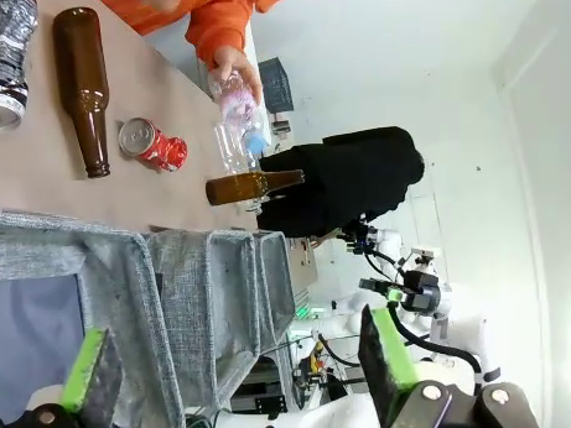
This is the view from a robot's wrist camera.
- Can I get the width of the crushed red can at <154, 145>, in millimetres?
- 55 mm
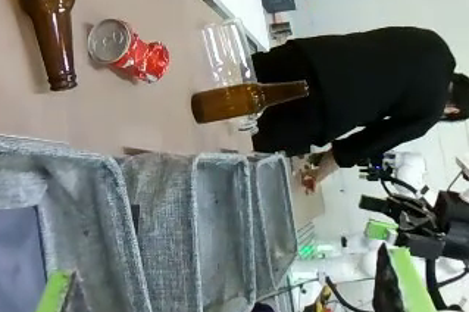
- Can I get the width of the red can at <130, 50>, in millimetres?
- 55 mm
